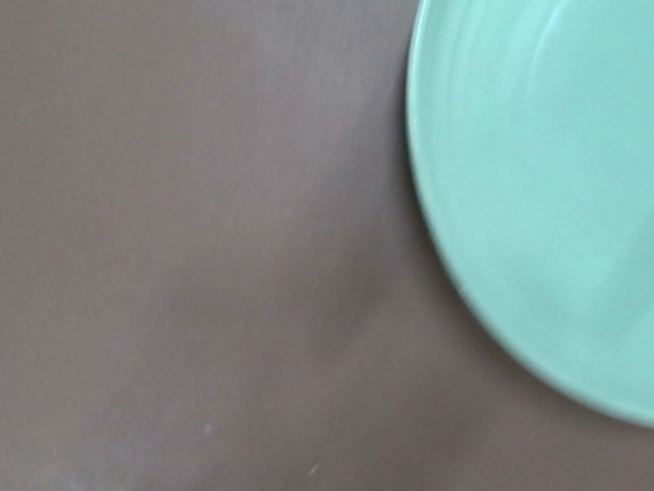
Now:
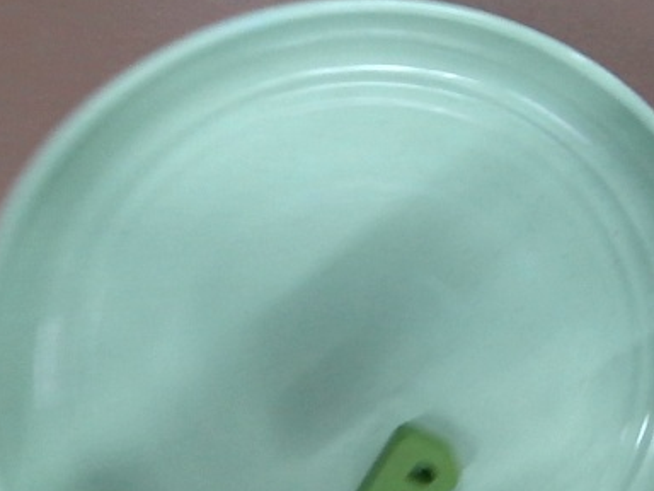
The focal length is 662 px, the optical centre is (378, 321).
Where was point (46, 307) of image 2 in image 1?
[439, 111]
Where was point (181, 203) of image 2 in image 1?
[512, 1]
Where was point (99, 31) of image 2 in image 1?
out of view
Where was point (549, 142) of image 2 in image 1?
out of view
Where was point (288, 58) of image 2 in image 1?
out of view
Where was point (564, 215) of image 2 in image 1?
out of view
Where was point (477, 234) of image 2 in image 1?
out of view
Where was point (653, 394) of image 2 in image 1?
out of view
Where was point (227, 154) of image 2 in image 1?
out of view
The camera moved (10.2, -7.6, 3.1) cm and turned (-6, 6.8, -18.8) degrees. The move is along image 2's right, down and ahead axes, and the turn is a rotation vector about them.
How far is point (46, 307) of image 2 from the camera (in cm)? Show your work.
Same point in image 1: (439, 111)
Lens distortion: small
Without the rotation = (439, 111) rotated by (6, -6.8, 18.8) degrees = (440, 55)
Parallax in x = 440 - 46 = 394 px
Pixels from centre = 440 - 378 = 62 px
Depth = (focal length * move right - pixels from centre * move ahead) / parallax = (662 * 10.2 - 62 * 3.1) / 394 = (6752.4 - 192.2) / 394 = 6560.2 / 394 = 16.7 cm
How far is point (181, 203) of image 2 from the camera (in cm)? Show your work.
Same point in image 1: (512, 1)
Lens distortion: small
Without the rotation = (512, 1) rotated by (6, -6.8, 18.8) degrees = (547, -28)
Parallax in x = 547 - 181 = 366 px
Pixels from centre = 547 - 378 = 169 px
Depth = (focal length * move right - pixels from centre * move ahead) / parallax = (662 * 10.2 - 169 * 3.1) / 366 = (6752.4 - 523.9) / 366 = 6228.5 / 366 = 17.0 cm
